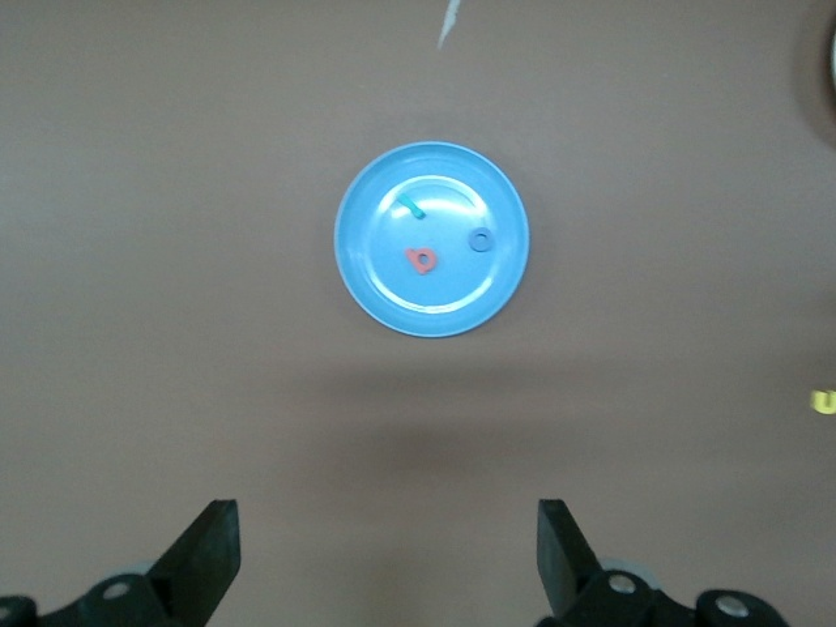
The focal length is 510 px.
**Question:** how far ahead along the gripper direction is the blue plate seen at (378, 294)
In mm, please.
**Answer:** 379 mm from the fingertips.

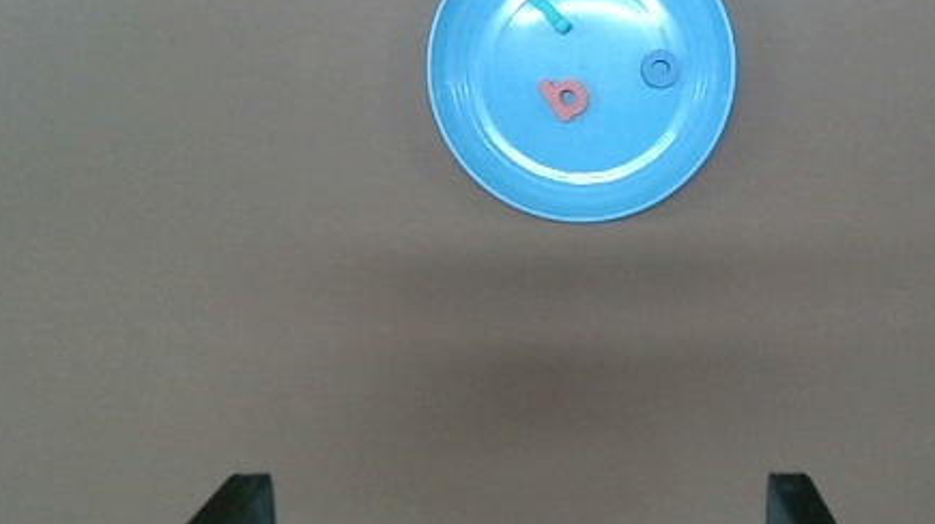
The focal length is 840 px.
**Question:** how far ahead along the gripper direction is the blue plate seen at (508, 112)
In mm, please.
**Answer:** 398 mm from the fingertips.

